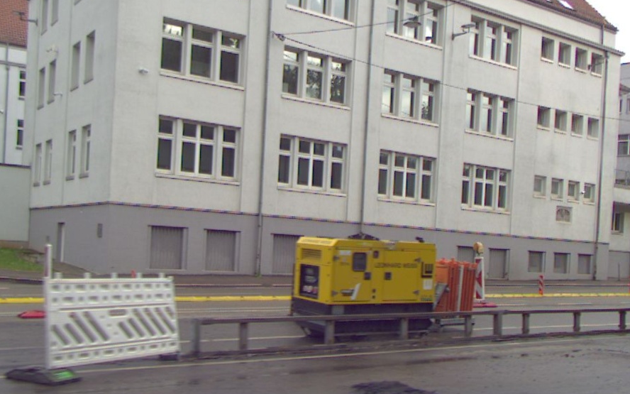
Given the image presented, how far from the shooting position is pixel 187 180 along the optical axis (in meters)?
28.0

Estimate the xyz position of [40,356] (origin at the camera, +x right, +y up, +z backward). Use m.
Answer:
(-3.45, -1.92, -8.43)

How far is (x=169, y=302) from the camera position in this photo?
9063mm

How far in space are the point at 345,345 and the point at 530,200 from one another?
32.3 m

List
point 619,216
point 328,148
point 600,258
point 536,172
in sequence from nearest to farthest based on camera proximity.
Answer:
1. point 328,148
2. point 536,172
3. point 600,258
4. point 619,216

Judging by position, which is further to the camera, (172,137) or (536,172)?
(536,172)

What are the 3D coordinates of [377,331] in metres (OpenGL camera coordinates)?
(1.01, -2.12, -11.41)

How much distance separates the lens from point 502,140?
39.3m

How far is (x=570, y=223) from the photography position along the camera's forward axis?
140ft

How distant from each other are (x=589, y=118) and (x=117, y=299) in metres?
41.3

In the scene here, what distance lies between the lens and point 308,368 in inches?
420

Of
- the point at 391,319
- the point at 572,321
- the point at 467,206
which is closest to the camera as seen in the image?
the point at 391,319

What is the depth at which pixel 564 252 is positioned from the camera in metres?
42.5

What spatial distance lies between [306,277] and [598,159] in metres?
37.5

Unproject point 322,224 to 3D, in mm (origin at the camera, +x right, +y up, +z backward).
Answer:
(314, -1229, -31945)

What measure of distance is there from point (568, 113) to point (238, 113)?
76.5 feet

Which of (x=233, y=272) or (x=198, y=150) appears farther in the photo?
(x=198, y=150)

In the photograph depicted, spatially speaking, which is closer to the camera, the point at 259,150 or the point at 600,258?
the point at 259,150

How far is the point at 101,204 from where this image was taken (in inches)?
1036

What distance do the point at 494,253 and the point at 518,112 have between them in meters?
7.66

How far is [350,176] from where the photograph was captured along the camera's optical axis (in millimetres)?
32968

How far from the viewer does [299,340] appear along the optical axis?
1025 cm

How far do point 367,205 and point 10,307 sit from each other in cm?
2239
